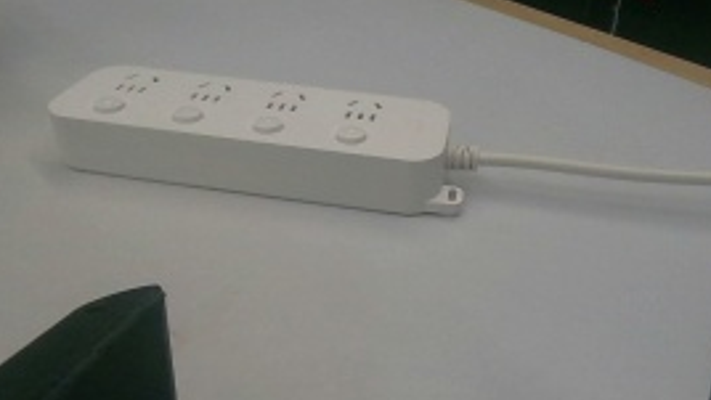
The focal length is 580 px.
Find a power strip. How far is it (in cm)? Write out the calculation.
Position in the image: (253, 136)
Opposite edges: (50, 115), (445, 160)
Size in the image = √((445 − 50)² + (160 − 115)²) = 398 px
True size ≈ 19.7 cm
Depth = focal length × true size / size in the image = 580 × 19.7 / 398 = 28.7 cm
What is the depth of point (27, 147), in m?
0.321
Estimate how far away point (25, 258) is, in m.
0.249
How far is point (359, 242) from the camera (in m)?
0.272
